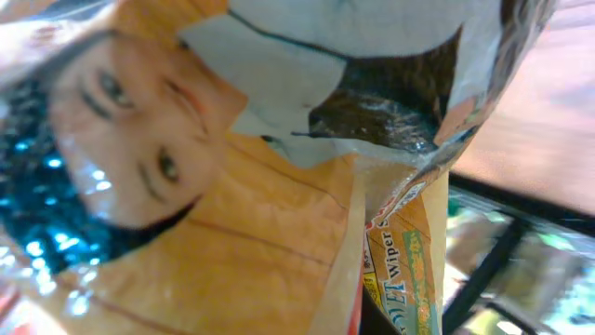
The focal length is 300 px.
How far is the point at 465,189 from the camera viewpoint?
376mm

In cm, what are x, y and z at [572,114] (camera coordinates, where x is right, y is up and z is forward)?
(16.8, 3.1, 18.0)

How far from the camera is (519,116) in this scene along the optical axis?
0.214 m

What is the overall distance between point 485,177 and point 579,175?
0.113 metres

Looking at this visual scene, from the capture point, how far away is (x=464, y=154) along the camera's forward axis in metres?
0.326

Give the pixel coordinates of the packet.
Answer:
[233, 186]

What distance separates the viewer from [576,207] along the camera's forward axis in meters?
0.266

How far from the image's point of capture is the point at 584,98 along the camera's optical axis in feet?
0.541

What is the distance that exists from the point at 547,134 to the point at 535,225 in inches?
6.38

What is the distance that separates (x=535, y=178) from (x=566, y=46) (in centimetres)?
16.6

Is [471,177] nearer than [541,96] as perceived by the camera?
No

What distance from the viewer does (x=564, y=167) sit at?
229mm

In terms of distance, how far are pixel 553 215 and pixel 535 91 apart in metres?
0.191

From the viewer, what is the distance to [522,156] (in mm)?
255

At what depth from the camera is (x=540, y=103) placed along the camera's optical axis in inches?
7.48

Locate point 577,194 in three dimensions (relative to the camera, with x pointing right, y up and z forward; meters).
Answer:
(0.234, -0.023, 0.247)
